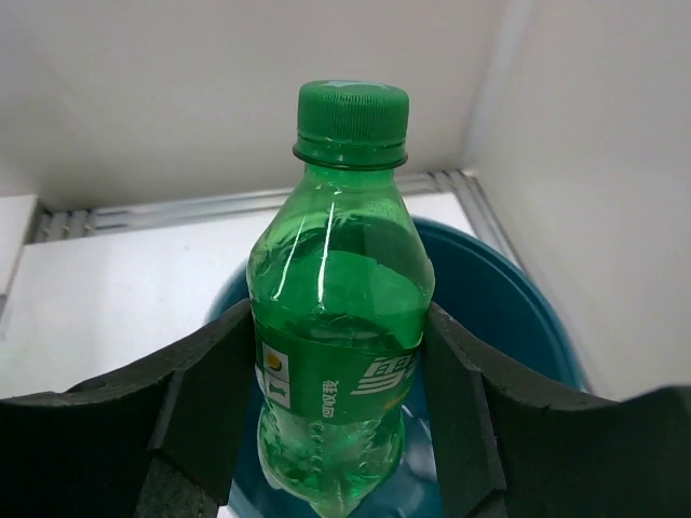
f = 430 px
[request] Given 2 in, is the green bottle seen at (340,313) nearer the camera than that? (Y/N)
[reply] N.
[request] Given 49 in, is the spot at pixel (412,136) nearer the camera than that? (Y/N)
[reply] Y.
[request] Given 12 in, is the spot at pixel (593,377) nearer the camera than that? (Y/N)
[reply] N.
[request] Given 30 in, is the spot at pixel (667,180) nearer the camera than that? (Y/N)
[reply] Y.
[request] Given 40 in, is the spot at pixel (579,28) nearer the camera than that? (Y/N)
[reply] Y.
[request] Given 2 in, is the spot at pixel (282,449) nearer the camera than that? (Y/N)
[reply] N.
